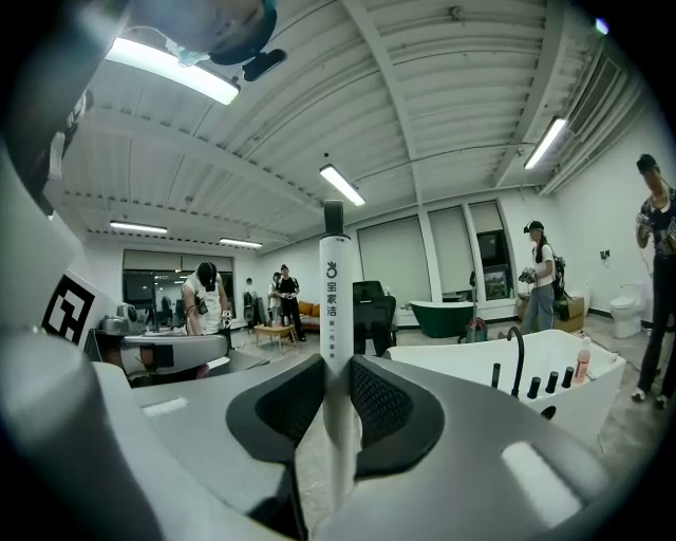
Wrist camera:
**Question:** In this image, which is closer: the surface at (289,229) or the surface at (365,165)?
**Answer:** the surface at (365,165)

**Question:** How far are the surface at (289,229) and the surface at (365,165) from each other? Use metres. A rough figure will do.
**Answer:** ~2.8 m

**Question:** Compute the depth of the surface at (369,193) in camera coordinates. Use metres. A rough figure will do.
**Answer:** ~2.9 m

**Question:** depth of the surface at (389,338)
Use metres. A rough figure will do.
**Answer:** ~1.3 m

**Question:** Depth reading at the surface at (364,309)? Use metres. A rough figure will do.
**Answer:** ~1.3 m

